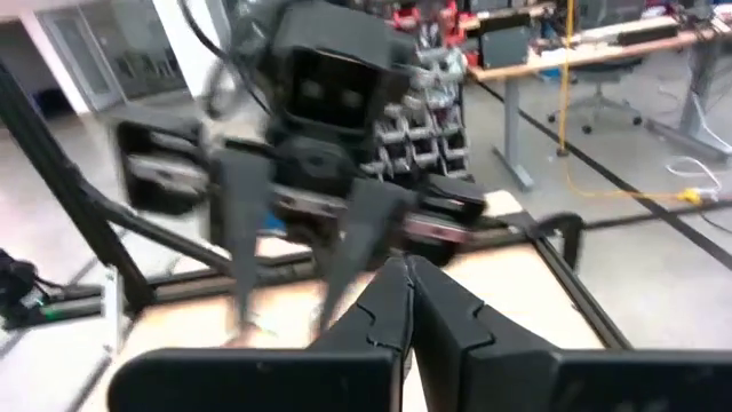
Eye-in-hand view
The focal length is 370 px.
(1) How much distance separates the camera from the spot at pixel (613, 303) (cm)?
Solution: 151.2
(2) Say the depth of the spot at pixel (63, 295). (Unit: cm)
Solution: 75.1
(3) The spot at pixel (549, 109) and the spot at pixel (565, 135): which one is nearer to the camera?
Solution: spot at pixel (565, 135)
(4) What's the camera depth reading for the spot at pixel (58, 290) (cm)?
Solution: 76.3
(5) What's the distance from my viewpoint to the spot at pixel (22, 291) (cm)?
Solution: 70.1
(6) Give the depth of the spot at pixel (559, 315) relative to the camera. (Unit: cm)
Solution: 51.3
